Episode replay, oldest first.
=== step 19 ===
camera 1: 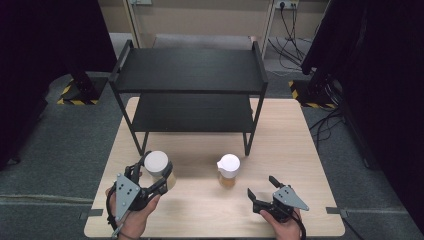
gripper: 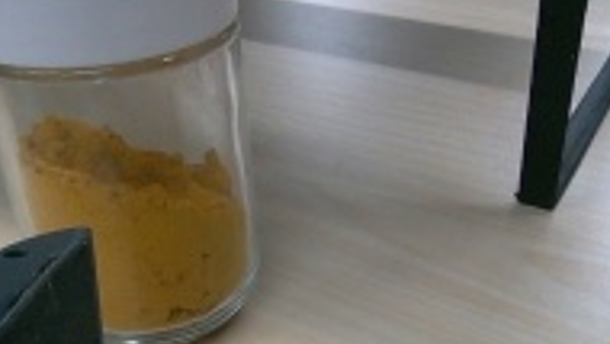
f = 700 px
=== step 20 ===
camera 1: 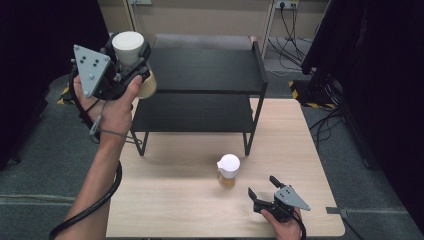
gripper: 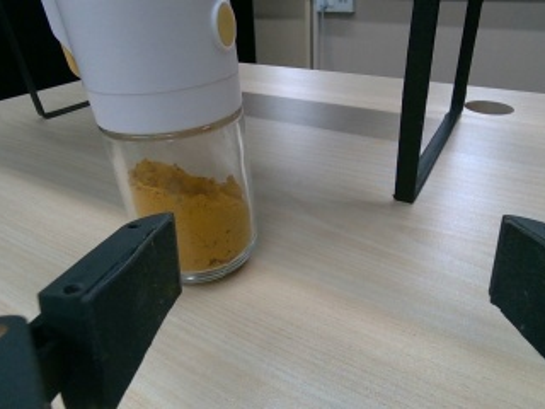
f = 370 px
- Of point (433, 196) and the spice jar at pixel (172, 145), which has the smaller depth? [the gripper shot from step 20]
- the spice jar at pixel (172, 145)
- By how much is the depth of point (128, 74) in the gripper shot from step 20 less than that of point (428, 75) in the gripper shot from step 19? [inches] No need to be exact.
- 9 inches
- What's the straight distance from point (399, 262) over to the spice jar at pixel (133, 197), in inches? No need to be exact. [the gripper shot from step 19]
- 4 inches
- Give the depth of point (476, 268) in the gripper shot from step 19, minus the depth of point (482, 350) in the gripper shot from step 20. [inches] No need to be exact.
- 3 inches
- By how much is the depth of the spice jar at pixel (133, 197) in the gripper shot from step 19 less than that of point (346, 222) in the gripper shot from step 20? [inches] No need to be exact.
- 3 inches
